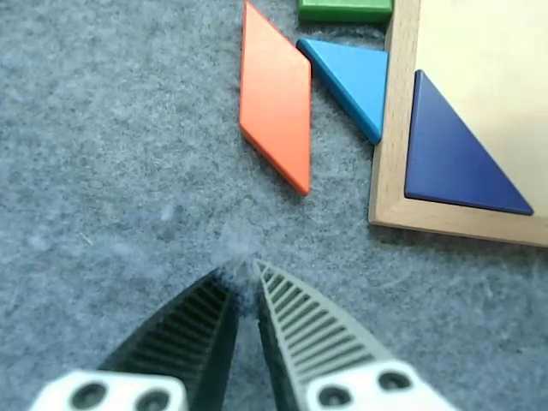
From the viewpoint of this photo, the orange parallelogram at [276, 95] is 5.4 in away.
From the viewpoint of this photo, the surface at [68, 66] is 5.7 in away.
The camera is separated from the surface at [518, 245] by 5.6 in.
